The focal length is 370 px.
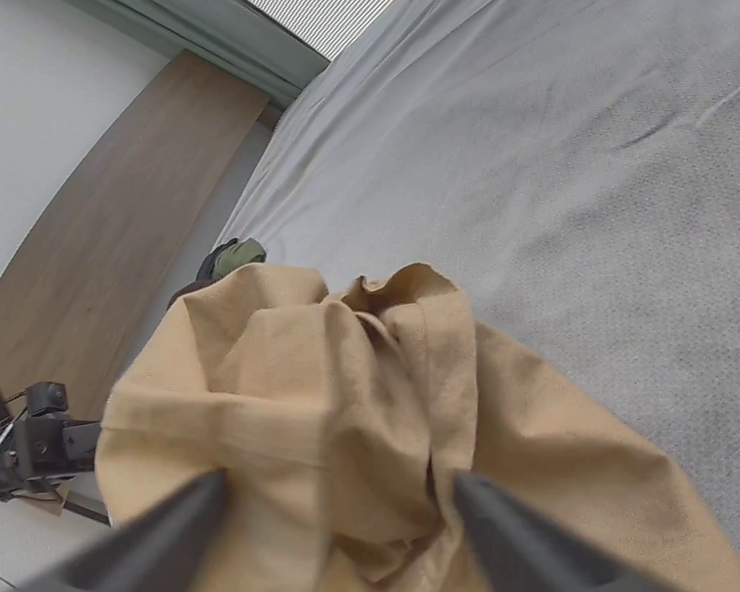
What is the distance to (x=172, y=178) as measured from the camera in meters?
1.021

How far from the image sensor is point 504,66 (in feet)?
0.854

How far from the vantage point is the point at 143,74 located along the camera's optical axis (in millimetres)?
1094

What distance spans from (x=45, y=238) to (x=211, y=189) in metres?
0.513

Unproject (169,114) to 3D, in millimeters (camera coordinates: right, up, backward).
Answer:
(-657, 599, -1055)

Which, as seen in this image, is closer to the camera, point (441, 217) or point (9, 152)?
point (441, 217)

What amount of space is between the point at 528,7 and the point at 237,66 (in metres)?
1.224

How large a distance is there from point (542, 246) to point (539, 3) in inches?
10.03

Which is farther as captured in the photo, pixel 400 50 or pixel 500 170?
pixel 400 50

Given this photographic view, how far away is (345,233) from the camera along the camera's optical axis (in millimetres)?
355

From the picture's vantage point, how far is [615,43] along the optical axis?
0.173m

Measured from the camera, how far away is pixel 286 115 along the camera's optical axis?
1233 mm

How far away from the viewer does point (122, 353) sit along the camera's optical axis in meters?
0.844

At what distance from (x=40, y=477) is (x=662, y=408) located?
391mm

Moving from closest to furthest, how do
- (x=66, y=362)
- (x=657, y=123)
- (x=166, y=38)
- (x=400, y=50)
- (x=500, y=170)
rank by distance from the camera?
(x=657, y=123) → (x=500, y=170) → (x=400, y=50) → (x=66, y=362) → (x=166, y=38)

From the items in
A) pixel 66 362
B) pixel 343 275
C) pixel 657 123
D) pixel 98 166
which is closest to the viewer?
pixel 657 123

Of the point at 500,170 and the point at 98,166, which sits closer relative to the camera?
the point at 500,170

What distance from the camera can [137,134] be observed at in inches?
38.57

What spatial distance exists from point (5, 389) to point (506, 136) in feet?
3.624

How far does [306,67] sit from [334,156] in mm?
920

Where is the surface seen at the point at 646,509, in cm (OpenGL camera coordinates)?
(8.2, -6.3, -8.8)

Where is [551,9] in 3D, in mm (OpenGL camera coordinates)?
(153, 229, -241)

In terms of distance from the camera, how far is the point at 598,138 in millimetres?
163
